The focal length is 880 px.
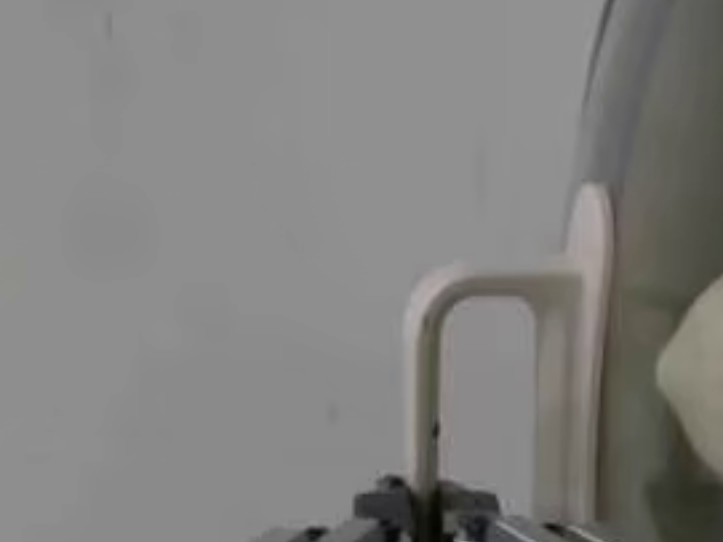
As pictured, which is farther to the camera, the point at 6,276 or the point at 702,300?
the point at 6,276

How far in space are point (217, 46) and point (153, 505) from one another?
0.279 m

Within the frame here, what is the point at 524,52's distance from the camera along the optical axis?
1.652 feet

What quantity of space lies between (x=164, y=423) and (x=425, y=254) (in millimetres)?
189

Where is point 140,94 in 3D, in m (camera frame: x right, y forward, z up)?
(-0.127, 0.509, 0.101)

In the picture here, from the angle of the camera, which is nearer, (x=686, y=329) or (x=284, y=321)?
(x=686, y=329)

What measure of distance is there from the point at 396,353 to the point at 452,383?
38mm

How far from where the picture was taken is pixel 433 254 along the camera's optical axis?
518 mm

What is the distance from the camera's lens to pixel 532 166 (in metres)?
0.510

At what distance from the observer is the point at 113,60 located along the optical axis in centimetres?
50.7

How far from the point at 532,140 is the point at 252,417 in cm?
23.5

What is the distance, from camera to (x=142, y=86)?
509mm

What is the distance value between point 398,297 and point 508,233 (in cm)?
7.4

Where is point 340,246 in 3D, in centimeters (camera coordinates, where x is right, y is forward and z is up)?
(-1.2, 51.9, 1.4)

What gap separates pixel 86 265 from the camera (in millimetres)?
522

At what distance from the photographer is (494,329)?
52.2cm

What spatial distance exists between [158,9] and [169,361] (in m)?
0.205

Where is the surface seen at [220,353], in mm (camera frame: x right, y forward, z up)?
(-85, 528, -50)

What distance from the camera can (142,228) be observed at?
0.519 meters

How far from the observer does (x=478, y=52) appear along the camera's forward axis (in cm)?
50.4
